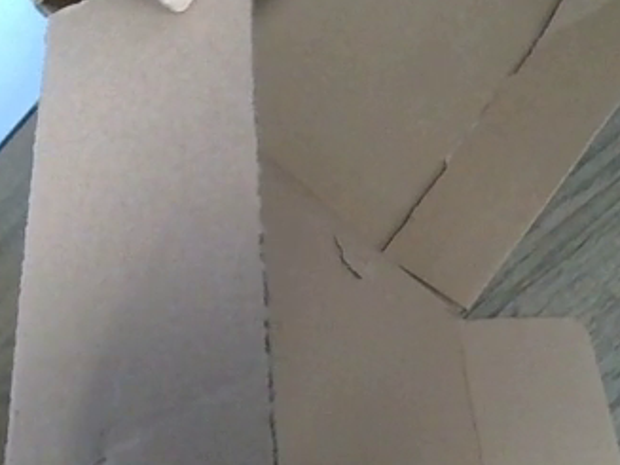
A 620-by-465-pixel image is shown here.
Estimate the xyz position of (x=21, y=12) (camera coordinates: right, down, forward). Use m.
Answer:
(-0.234, -0.178, 0.596)

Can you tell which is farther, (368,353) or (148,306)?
(368,353)

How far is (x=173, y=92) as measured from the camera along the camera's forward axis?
0.148 metres

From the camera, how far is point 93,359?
0.432 ft

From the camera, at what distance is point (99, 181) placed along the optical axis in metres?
0.147

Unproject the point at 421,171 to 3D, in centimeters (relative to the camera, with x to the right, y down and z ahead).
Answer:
(5.5, -3.0, 38.0)

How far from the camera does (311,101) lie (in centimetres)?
30.5

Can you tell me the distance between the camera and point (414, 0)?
1.056 ft

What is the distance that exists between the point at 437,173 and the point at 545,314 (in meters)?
0.088

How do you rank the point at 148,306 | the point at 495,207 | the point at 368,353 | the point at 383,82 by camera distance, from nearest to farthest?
1. the point at 148,306
2. the point at 368,353
3. the point at 383,82
4. the point at 495,207

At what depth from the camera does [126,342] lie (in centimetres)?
13.1

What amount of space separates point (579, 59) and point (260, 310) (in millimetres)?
311

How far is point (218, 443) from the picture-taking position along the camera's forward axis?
0.385 feet

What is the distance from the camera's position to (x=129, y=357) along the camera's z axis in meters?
0.129

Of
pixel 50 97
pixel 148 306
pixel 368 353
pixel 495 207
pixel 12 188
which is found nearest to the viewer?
pixel 148 306

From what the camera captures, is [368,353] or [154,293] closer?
[154,293]

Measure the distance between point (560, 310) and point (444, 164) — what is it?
0.305 ft

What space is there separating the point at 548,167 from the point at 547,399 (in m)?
0.113

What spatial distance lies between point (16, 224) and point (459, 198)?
36.4 centimetres

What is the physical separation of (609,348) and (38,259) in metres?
0.274

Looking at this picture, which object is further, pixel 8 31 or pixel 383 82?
pixel 8 31

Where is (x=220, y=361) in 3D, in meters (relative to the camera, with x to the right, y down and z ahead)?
(-0.015, 0.022, 0.123)

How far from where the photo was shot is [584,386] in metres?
0.335
